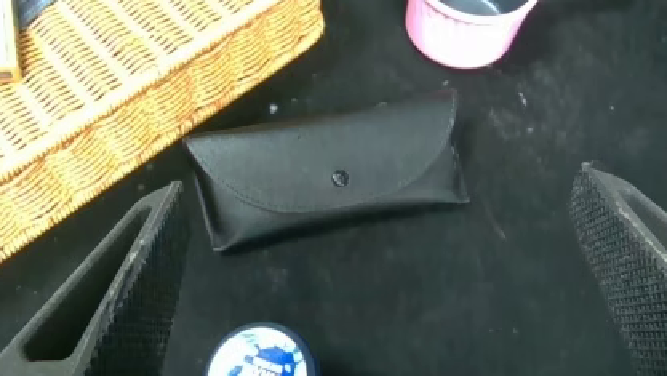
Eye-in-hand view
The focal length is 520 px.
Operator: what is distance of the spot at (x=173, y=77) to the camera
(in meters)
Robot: Around 0.303 meters.
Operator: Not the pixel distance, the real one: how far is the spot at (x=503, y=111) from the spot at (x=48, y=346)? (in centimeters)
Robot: Around 34.2 centimeters.
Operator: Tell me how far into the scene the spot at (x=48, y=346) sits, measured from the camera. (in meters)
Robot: Around 0.077 meters.
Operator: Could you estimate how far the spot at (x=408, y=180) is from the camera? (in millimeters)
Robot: Around 313 millimeters.
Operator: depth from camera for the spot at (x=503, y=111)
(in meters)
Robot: Around 0.367 meters.
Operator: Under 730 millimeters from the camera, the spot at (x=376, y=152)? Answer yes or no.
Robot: Yes.
